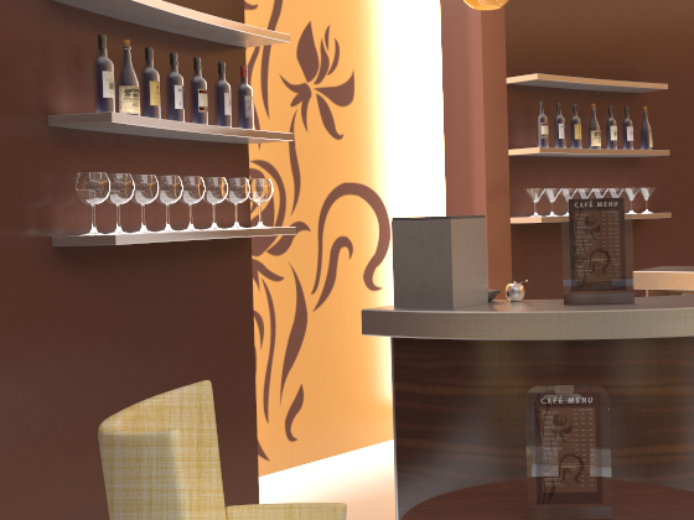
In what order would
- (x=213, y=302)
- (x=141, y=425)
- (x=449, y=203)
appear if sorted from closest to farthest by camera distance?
1. (x=141, y=425)
2. (x=213, y=302)
3. (x=449, y=203)

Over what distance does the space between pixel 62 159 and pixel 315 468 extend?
3005mm

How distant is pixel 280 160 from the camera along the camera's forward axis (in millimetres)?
6350

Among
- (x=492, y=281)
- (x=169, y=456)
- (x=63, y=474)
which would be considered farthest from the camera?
(x=492, y=281)

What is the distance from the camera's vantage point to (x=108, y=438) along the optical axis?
8.08 ft

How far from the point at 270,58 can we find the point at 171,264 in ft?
6.74

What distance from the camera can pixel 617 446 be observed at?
3.82 meters

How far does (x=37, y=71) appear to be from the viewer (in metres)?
3.83

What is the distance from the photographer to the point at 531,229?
22.6 ft

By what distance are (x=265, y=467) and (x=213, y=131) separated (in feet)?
8.16

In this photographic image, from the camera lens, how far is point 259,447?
6246 millimetres

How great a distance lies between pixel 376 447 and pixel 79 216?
333cm

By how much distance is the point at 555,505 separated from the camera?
274 centimetres

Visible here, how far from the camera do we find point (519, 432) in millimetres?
3890

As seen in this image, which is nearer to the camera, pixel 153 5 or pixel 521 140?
pixel 153 5

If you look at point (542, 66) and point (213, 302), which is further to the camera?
point (542, 66)

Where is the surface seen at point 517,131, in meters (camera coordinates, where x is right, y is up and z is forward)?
(1.06, 0.80, 6.79)

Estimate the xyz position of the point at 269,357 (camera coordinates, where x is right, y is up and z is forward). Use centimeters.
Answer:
(-44, -55, 630)

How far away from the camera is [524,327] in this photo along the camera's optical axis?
3814mm

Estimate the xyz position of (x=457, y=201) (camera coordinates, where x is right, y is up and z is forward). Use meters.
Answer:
(0.81, 0.43, 7.96)

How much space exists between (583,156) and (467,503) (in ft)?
15.1

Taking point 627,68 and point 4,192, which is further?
point 627,68

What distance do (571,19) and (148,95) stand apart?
374 centimetres
